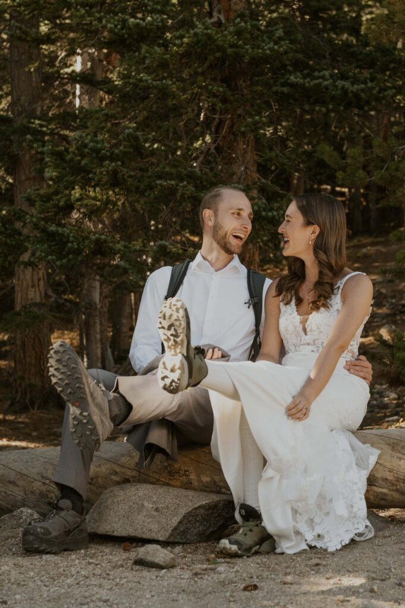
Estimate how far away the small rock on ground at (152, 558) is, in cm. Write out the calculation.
Edges: (135, 556), (176, 563)
Actual span ≈ 22.6 cm
Span in the image = sqrt((176 - 135)^2 + (563 - 556)^2) = 42 px
Focal length ≈ 700 px
Distance from the camera = focal length * actual span / span in the image = 700 * 22.6 / 42 = 376.7 cm
